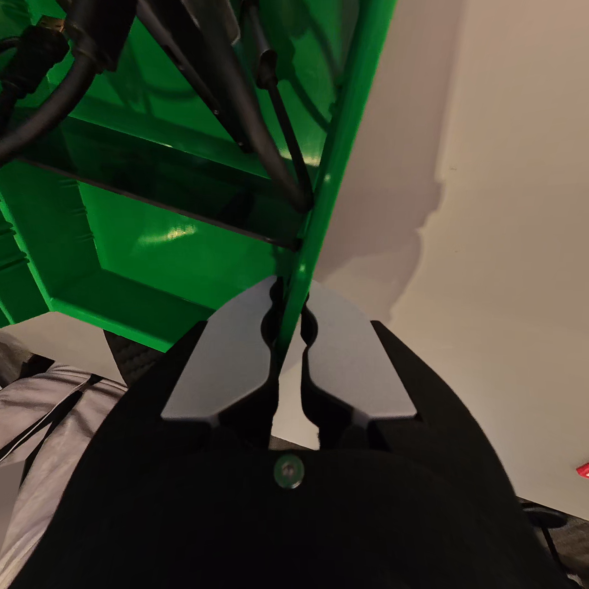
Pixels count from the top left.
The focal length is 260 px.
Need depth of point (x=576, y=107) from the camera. ~11.1 centimetres.
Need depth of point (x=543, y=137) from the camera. ~11.9 centimetres.
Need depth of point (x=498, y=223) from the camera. ~14.3 centimetres.
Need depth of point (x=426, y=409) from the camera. ~6.6 centimetres.
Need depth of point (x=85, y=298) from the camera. ~20.9 centimetres.
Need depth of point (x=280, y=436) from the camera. ~35.0 centimetres.
